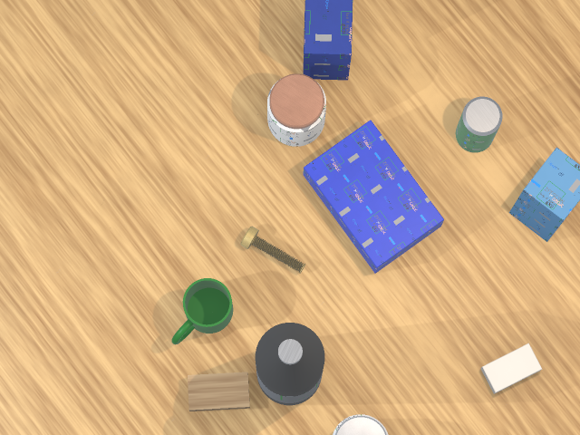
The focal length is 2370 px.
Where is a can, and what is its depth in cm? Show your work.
Pixel: (478, 124)
Opposite edges: (461, 116), (496, 133)
Apparent span = sqrt((496 - 461)**2 + (133 - 116)**2) = 39 px
True span ~ 5.1 cm
Distance = focal length * true span / apparent span = 2370 * 5.1 / 39 = 309.9 cm
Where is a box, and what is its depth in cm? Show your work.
Pixel: (372, 196)
Opposite edges: (335, 145), (410, 248)
Apparent span = sqrt((410 - 335)**2 + (248 - 145)**2) = 127 px
True span ~ 17.2 cm
Distance = focal length * true span / apparent span = 2370 * 17.2 / 127 = 321.0 cm
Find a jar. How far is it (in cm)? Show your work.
Pixel: (296, 110)
Opposite edges: (267, 110), (325, 110)
Apparent span = 325 - 267 = 58 px
True span ~ 7.7 cm
Distance = focal length * true span / apparent span = 2370 * 7.7 / 58 = 314.6 cm
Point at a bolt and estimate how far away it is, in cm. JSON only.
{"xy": [270, 249], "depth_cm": 322.1}
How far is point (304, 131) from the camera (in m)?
3.160
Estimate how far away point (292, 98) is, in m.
3.142
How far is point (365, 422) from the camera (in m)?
3.111
